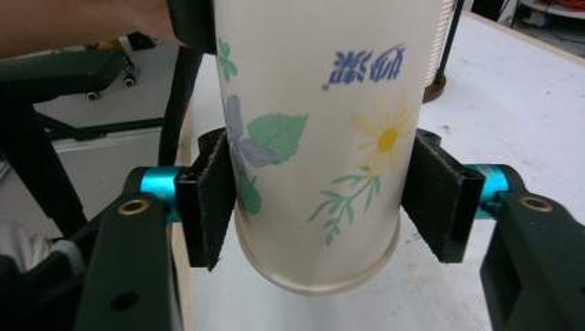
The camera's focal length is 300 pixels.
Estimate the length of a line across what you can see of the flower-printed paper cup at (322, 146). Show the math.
Actual span ≈ 5.3 cm
Opposite edges: (231, 146), (411, 146)
Span in the image = 411 − 231 = 180 px
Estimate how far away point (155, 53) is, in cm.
246.2
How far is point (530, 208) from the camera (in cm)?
7.2
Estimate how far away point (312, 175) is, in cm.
7.9
